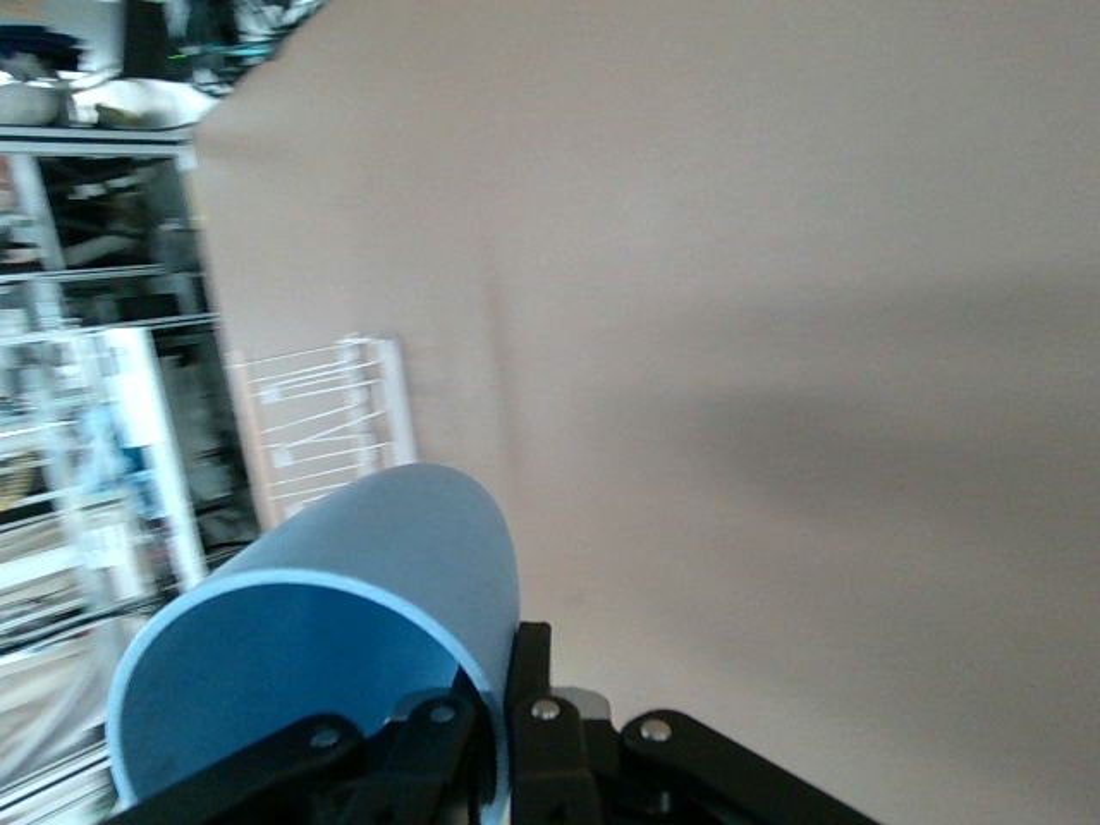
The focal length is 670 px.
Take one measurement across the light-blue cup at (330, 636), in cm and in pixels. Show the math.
Actual size: about 7.3 cm
Endpoints: (145, 627), (511, 645)
Size in the image = sqrt((511 - 145)^2 + (645 - 627)^2) = 366 px
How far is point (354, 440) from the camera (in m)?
1.027
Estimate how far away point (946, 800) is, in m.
0.437
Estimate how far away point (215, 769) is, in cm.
10.2
